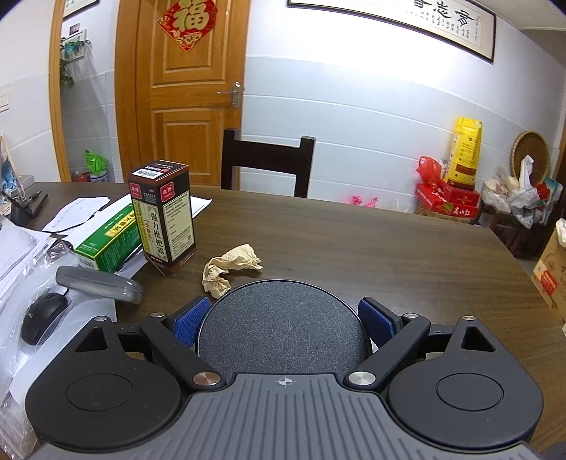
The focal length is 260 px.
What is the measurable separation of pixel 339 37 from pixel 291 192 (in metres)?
1.241

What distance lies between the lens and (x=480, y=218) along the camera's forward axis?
1962mm

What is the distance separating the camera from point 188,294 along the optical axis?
1.141 ft

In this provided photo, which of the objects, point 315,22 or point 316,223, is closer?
point 316,223

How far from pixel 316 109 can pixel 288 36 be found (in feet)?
1.891

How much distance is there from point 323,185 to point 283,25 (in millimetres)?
1263

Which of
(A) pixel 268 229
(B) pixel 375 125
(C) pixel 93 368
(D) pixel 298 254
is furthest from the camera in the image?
(B) pixel 375 125

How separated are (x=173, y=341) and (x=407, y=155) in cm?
208.1

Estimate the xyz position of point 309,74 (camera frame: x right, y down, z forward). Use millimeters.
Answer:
(172, -1111, 1556)

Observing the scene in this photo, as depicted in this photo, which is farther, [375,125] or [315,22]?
[375,125]

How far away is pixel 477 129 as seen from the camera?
1368mm

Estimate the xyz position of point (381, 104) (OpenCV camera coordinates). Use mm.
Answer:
(692, -936, 1620)

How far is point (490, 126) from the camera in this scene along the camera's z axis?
1.538 meters

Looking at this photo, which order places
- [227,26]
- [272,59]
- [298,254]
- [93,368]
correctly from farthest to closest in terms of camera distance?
[272,59], [227,26], [298,254], [93,368]

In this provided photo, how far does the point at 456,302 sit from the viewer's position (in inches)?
14.52

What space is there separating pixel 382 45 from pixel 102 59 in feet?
7.410

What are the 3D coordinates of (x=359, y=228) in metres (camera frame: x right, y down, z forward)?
(0.157, -0.017, 0.537)

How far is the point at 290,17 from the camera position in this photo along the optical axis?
1332 mm

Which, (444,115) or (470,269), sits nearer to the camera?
(470,269)

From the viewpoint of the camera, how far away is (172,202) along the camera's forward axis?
1.083 ft

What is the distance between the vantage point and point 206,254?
42.7cm

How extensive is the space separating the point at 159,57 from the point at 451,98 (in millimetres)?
2167

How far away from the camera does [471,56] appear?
1.272 m
